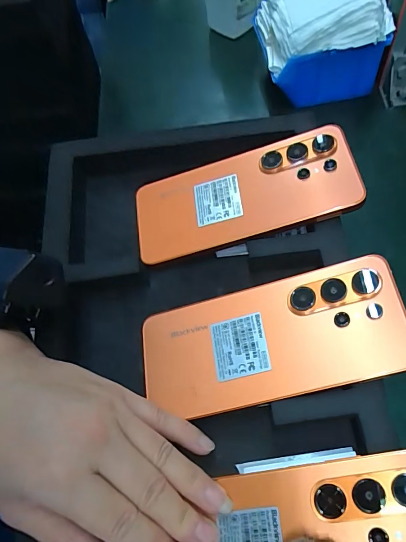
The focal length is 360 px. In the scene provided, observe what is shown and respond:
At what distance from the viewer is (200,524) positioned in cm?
17.3

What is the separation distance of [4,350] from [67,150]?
0.187 m

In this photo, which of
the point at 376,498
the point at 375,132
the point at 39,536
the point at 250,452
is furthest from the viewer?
the point at 375,132

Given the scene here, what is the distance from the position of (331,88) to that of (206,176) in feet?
0.768

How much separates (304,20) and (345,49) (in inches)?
1.98

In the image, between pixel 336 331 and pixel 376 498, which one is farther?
pixel 336 331

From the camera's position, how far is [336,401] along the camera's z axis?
19.2cm

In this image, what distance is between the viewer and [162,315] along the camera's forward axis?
25.6 cm

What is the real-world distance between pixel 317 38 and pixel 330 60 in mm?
24

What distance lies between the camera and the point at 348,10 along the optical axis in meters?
0.376

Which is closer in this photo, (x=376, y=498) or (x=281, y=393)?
(x=376, y=498)

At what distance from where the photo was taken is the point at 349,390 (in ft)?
0.636

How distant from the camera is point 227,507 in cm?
17.5

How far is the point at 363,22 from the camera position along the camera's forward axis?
38.1cm

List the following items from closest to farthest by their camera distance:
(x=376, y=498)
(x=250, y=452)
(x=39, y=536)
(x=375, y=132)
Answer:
(x=376, y=498)
(x=39, y=536)
(x=250, y=452)
(x=375, y=132)

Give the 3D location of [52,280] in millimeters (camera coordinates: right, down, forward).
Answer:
(-83, 9, 225)

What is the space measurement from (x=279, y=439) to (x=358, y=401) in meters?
0.056

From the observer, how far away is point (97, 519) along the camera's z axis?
0.159 m

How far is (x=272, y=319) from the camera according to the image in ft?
0.737

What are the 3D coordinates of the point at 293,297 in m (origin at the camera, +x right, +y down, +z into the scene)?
(0.060, 0.019, 0.222)

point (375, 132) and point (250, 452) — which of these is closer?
point (250, 452)

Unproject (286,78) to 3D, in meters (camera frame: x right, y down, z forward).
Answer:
(0.098, -0.206, 0.426)

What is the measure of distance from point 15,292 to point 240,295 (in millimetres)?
129
